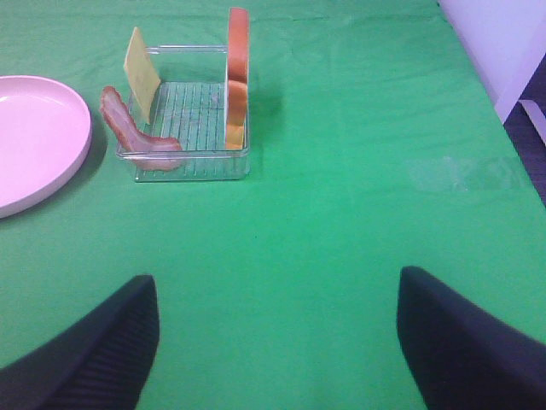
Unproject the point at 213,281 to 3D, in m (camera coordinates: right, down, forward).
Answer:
(-0.053, 0.082, 0.381)

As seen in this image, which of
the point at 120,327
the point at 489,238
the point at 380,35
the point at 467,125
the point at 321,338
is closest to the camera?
the point at 120,327

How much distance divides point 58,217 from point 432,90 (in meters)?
0.474

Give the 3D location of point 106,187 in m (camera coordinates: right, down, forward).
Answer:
(-0.174, -0.002, 0.447)

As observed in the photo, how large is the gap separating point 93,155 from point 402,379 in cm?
37.8

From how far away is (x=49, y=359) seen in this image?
7.6 cm

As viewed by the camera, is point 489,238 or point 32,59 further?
point 32,59

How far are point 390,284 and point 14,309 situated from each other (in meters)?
0.322

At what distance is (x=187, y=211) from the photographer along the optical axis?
430 millimetres

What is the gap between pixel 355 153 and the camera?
19.29 inches

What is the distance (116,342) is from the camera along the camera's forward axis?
9.0cm

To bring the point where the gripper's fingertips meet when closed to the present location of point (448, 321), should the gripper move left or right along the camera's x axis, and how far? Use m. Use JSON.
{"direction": "right", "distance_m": 0.037}

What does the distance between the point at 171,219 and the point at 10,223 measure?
152mm

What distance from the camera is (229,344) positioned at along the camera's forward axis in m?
0.346

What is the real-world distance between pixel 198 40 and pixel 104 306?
0.589m

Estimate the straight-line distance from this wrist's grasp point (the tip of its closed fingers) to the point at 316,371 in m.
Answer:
0.244

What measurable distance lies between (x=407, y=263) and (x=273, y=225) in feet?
0.430

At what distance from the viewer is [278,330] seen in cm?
35.4

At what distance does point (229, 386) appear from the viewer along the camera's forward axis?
0.326 m

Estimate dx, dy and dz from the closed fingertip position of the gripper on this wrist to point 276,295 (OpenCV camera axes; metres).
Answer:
(0.003, 0.062, 0.254)

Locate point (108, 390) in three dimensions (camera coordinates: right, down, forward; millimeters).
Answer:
(-33, 41, 87)

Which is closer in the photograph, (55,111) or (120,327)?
(120,327)

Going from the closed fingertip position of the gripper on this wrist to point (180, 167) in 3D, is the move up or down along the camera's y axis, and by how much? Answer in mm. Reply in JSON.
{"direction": "up", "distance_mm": 54}

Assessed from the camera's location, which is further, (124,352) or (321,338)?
(321,338)

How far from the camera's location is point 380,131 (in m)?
0.514

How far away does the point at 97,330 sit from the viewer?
0.282ft

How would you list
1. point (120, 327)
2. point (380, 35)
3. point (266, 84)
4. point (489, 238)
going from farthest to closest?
1. point (380, 35)
2. point (266, 84)
3. point (489, 238)
4. point (120, 327)
